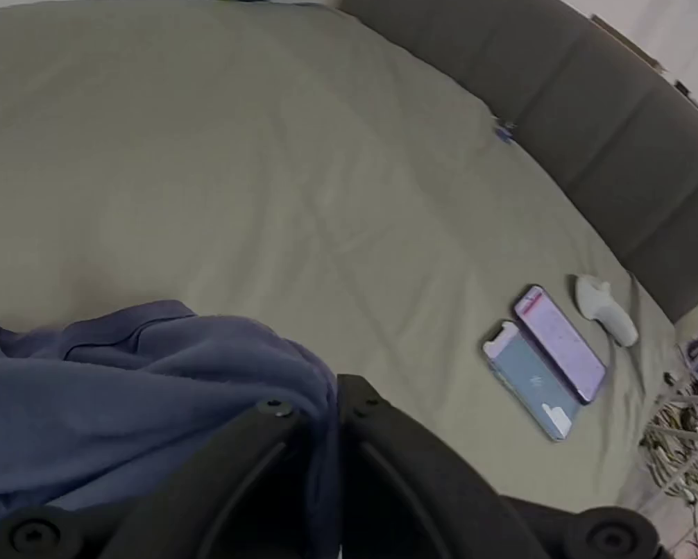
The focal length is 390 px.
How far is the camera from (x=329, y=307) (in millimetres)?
337

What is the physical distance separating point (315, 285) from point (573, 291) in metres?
0.37

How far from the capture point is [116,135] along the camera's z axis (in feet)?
1.09

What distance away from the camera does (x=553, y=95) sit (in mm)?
571

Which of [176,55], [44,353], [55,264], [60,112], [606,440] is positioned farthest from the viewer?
[176,55]

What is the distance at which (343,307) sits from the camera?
342 mm

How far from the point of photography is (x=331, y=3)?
857mm

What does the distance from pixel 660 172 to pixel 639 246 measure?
12.7 centimetres

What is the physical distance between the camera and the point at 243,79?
476 mm

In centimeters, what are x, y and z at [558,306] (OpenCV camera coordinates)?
(26.6, 4.3, 46.3)

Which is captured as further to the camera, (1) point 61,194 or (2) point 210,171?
(2) point 210,171

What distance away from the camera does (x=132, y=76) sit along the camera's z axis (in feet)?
1.29

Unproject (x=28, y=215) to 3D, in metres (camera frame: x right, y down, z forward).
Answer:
(-0.261, -0.041, 0.249)

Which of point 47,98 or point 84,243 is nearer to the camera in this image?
point 84,243

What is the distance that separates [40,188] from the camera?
0.27m

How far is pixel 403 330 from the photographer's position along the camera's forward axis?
357 mm

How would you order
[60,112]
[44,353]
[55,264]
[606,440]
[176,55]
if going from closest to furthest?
[44,353] → [55,264] → [60,112] → [606,440] → [176,55]

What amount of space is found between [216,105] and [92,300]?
0.946 ft

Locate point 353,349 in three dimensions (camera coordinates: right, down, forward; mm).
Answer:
(4, 58, 325)

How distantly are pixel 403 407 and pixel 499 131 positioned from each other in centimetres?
53.6

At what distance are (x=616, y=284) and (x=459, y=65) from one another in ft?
1.61

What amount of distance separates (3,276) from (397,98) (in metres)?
0.59

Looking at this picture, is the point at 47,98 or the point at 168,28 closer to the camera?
the point at 47,98
